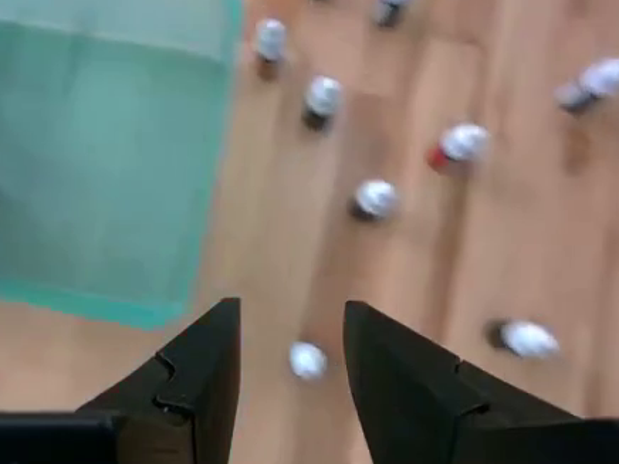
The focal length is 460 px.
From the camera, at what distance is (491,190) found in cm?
31.3

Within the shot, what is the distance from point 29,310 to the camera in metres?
0.266

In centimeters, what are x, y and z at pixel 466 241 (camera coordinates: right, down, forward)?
(9.9, 0.7, 30.6)

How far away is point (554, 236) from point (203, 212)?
0.741ft

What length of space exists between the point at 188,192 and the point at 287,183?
0.064 metres

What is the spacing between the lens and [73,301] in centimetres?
27.1

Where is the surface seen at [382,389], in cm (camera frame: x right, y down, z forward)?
(1.3, 2.8, 8.3)

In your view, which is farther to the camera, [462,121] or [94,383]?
[462,121]

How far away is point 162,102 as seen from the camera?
0.970ft

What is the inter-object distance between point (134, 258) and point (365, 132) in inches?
6.69

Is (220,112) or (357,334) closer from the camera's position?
(357,334)

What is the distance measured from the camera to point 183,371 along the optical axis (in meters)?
0.068

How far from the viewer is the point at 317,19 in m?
0.316

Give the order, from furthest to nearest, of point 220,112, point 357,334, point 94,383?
point 220,112 > point 94,383 > point 357,334

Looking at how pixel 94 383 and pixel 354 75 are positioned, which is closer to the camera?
pixel 94 383

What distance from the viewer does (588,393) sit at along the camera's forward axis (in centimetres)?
30.1

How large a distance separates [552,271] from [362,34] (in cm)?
19.8

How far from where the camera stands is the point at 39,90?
28.7 centimetres

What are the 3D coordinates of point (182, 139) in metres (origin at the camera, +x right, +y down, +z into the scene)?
(-0.083, -0.060, 0.294)

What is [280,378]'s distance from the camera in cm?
28.0

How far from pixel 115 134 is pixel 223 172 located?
7.5cm

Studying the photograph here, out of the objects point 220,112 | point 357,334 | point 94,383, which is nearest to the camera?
point 357,334

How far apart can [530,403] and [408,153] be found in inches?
10.16
